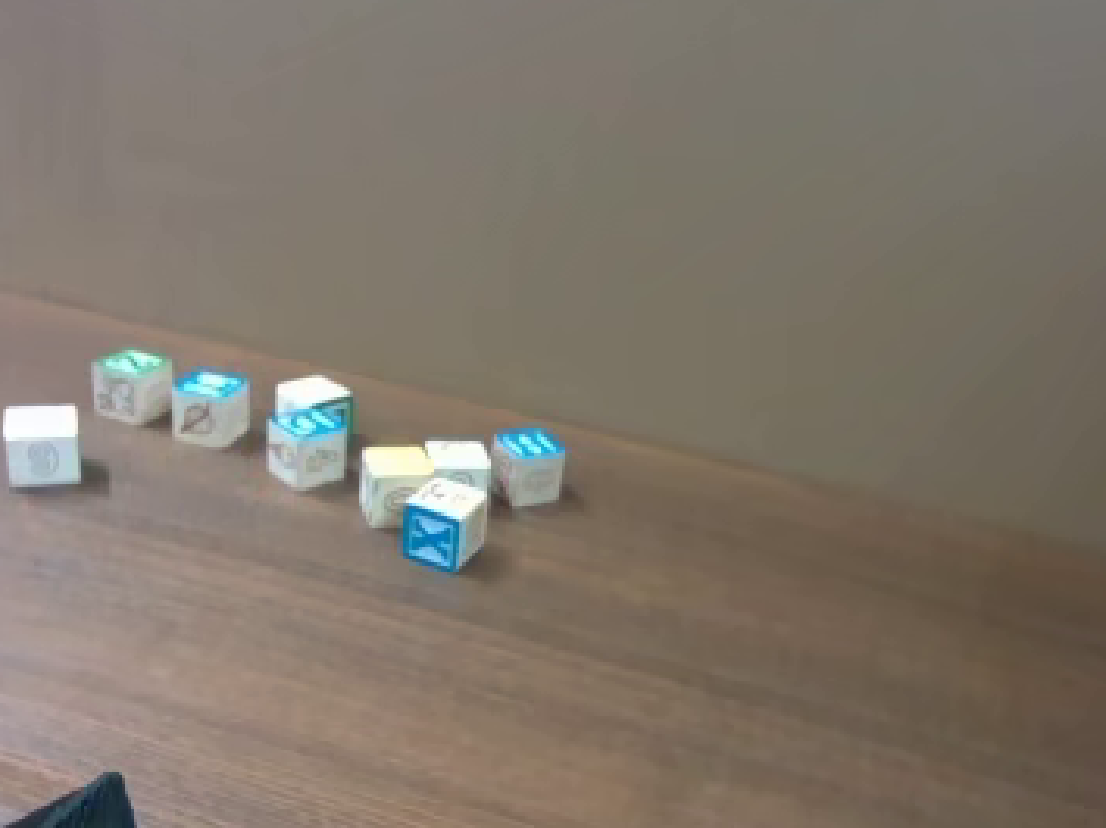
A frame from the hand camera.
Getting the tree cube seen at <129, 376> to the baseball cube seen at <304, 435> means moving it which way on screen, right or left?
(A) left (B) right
B
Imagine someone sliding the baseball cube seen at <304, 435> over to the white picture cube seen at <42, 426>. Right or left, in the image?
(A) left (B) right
A
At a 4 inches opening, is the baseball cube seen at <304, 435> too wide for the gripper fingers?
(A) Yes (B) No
B
